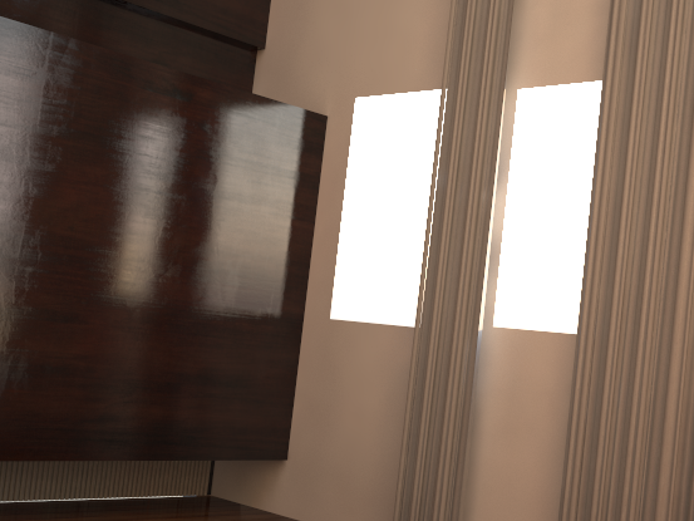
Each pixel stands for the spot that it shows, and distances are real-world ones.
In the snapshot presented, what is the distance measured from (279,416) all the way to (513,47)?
2171 mm

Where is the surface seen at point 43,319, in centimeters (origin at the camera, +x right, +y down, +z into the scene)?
(-127, 25, 477)

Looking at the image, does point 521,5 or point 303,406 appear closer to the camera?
point 521,5

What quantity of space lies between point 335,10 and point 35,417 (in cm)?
258

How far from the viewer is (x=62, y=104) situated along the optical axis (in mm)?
4798

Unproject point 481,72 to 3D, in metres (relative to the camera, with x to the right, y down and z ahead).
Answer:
(0.61, -0.85, 5.00)

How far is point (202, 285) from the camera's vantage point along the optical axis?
5.31m

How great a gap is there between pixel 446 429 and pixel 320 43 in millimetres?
2264

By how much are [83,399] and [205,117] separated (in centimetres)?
141

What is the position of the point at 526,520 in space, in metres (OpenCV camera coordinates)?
(0.75, 1.08, 4.58)

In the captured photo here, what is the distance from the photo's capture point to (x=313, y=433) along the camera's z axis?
5587mm

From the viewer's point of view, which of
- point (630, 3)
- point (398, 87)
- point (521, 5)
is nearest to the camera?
point (630, 3)

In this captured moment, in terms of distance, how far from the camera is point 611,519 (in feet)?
13.9

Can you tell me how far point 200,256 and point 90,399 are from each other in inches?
33.0

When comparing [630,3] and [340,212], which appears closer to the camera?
[630,3]

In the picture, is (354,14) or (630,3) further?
(354,14)

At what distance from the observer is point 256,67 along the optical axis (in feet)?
20.7

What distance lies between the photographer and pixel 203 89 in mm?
5286

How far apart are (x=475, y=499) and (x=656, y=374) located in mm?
1069

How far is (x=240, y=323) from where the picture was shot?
18.0 feet

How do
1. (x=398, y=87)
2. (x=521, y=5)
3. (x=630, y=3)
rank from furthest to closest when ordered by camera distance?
1. (x=398, y=87)
2. (x=521, y=5)
3. (x=630, y=3)

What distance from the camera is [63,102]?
4.80 meters

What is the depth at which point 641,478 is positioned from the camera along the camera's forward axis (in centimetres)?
415
